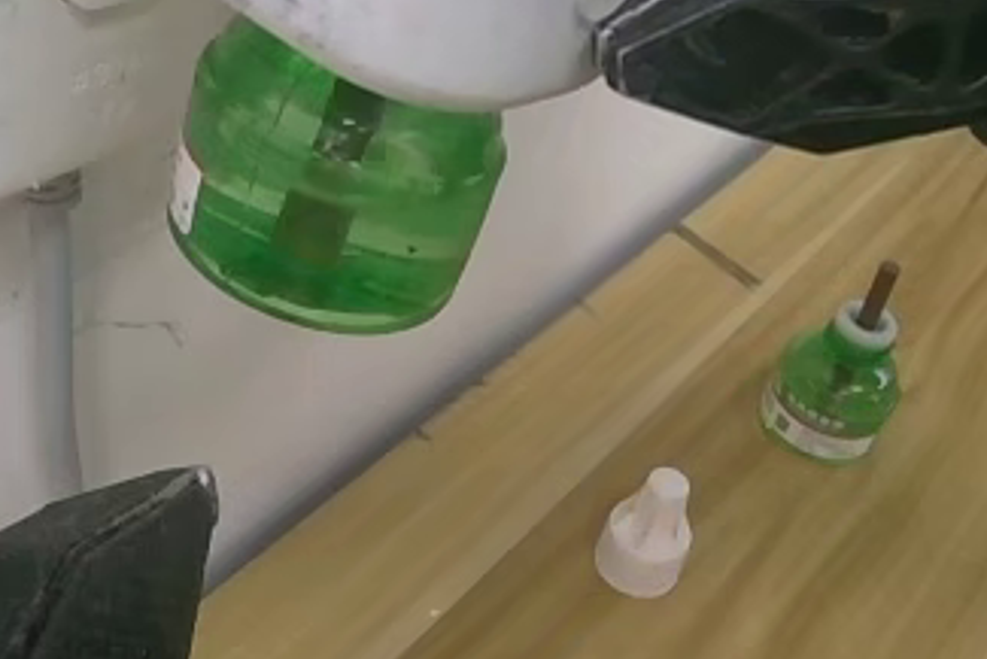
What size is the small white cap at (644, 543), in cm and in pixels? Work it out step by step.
True size ~ 4.1 cm
Opposite edges: (623, 594), (677, 469)
Size in pixels = sqrt((677 - 623)**2 + (594 - 469)**2) = 136 px
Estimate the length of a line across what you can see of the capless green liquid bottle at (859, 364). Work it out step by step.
True size ~ 3.7 cm
Opposite edges: (801, 335), (901, 385)
Size in pixels = sqrt((901 - 801)**2 + (385 - 335)**2) = 112 px
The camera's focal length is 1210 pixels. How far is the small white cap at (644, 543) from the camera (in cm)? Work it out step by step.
Depth = focal length * true size / size in pixels = 1210 * 4.1 / 136 = 36.5 cm
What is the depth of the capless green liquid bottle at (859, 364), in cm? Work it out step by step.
Depth = focal length * true size / size in pixels = 1210 * 3.7 / 112 = 40.0 cm
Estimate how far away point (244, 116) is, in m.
0.139
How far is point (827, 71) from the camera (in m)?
0.126
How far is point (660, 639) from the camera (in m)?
0.346
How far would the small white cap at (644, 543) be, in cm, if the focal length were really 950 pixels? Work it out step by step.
Depth = focal length * true size / size in pixels = 950 * 4.1 / 136 = 28.6 cm
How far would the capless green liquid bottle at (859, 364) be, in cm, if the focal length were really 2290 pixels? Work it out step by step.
Depth = focal length * true size / size in pixels = 2290 * 3.7 / 112 = 75.7 cm
